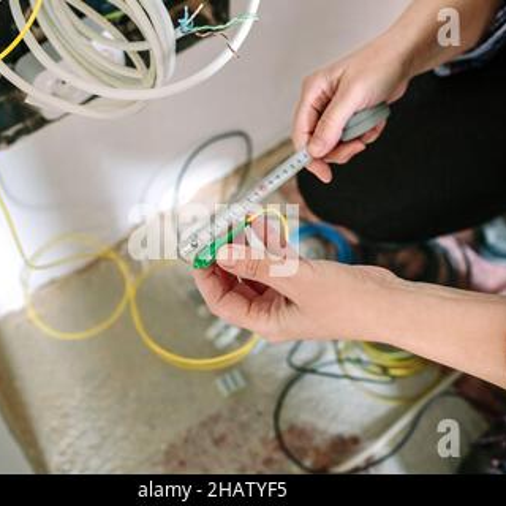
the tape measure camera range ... 29.7 inches
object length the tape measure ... 8.3 inches
